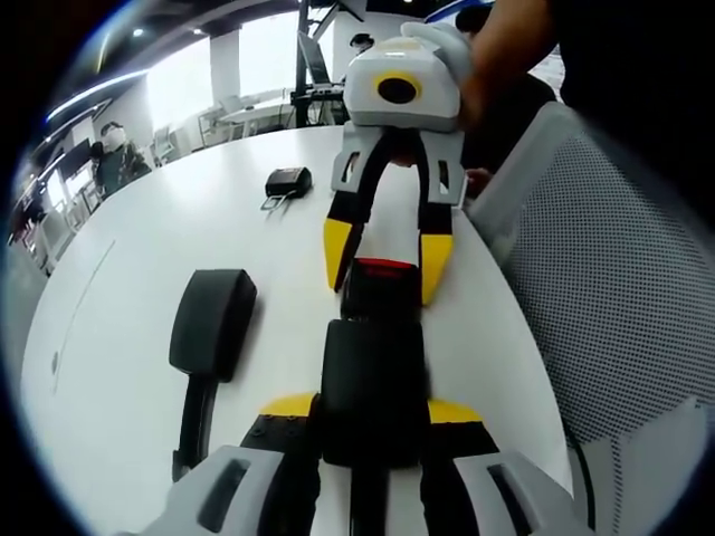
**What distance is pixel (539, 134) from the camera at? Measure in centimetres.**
16.0

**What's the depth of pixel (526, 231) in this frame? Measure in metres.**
0.198

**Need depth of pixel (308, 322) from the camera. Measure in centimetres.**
15.5

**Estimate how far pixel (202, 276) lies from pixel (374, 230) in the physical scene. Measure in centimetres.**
15.5

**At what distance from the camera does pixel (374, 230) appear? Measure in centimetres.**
22.1

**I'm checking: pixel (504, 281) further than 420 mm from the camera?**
No.

